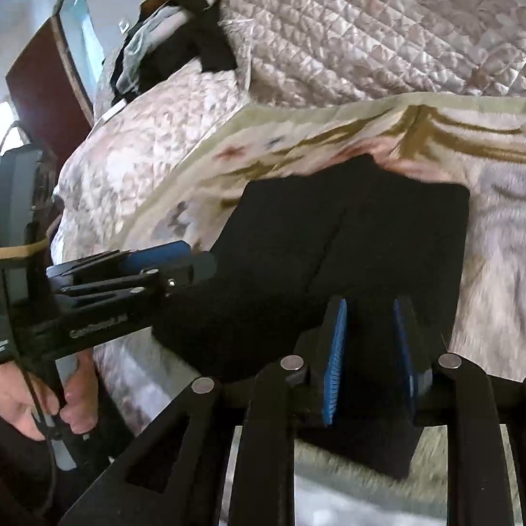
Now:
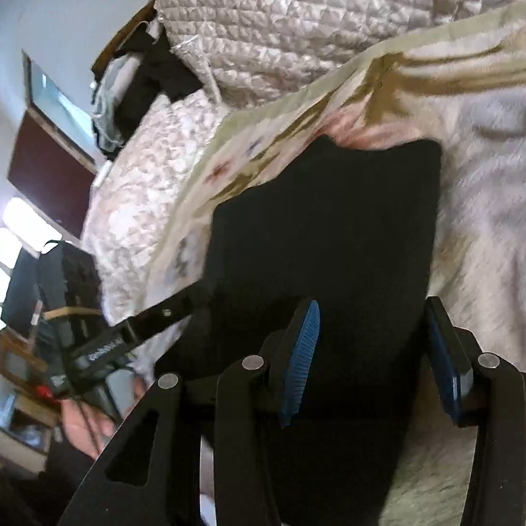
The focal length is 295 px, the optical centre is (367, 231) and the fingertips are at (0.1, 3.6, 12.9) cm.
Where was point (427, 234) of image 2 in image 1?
[459, 251]
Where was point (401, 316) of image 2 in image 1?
[430, 310]
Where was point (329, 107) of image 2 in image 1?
[364, 132]
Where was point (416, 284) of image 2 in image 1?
[449, 283]
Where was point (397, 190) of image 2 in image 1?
[436, 212]
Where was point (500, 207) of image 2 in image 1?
[509, 242]
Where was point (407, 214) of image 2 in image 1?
[444, 230]
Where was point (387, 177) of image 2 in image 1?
[428, 201]
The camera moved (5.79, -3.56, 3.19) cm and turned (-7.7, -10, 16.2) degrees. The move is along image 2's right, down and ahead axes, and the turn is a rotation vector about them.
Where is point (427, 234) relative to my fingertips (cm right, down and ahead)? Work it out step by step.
Same point in image 1: (459, 251)
Lens distortion: small
Corrected for the turn = (459, 251) rotated by (7.7, 10, -16.2) degrees = (516, 175)
Shift in x = 516 - 427 = 89 px
Pixels from centre = 516 - 367 = 149 px
Depth = (focal length * move right - pixels from centre * move ahead) / shift = (295 * 5.79 - 149 * 3.19) / 89 = (1708.05 - 475.31) / 89 = 1232.74 / 89 = 13.9 cm
Right of the camera = (x - centre x) * depth / focal length = (427 - 367) * 13.9 / 295 = 2.8 cm
Down from the camera = (y - centre y) * depth / focal length = (234 - 231) * 13.9 / 295 = 0.1 cm
Offset = (right, down, depth) - fingertips = (2.8, 0.1, 13.9) - (0.1, 3.6, 12.9) = (2.7, -3.5, 1.0) cm
Between the fingers? no
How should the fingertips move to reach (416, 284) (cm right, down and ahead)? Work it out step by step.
Same point in image 1: (449, 283)
Lens distortion: small
Corrected for the turn = (449, 283) rotated by (7.7, 10, -16.2) degrees = (513, 212)
Shift in x = 513 - 416 = 97 px
Pixels from centre = 513 - 367 = 146 px
Depth = (focal length * move right - pixels from centre * move ahead) / shift = (295 * 5.79 - 146 * 3.19) / 97 = (1708.05 - 465.74) / 97 = 1242.31 / 97 = 12.8 cm
Right of the camera = (x - centre x) * depth / focal length = (416 - 367) * 12.8 / 295 = 2.1 cm
Down from the camera = (y - centre y) * depth / focal length = (284 - 231) * 12.8 / 295 = 2.3 cm
Offset = (right, down, depth) - fingertips = (2.1, 2.3, 12.8) - (0.1, 3.6, 12.9) = (2.0, -1.3, -0.1) cm
Between the fingers? maybe
